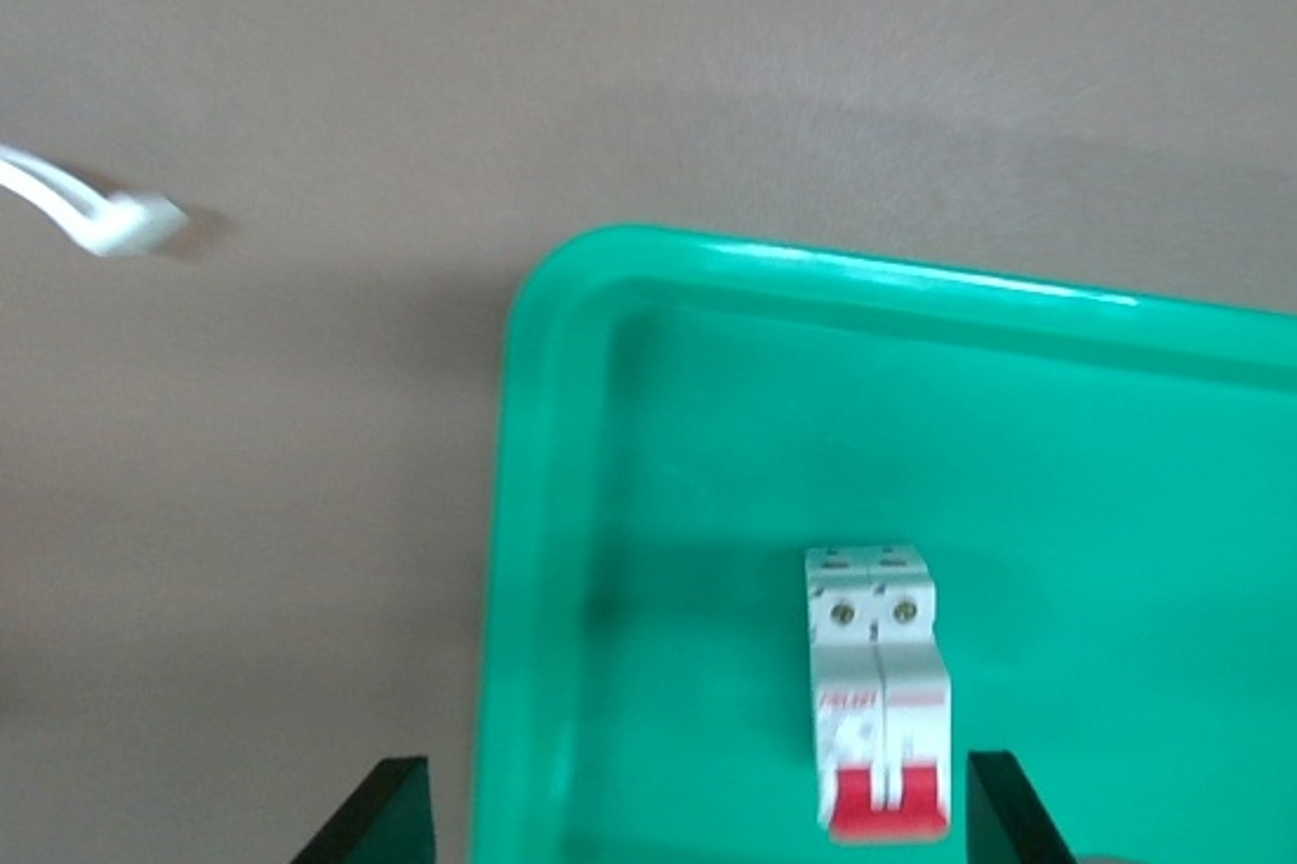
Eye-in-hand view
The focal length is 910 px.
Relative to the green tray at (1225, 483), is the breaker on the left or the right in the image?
left
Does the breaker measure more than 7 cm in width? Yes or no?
No.
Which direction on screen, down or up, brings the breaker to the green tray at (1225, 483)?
up
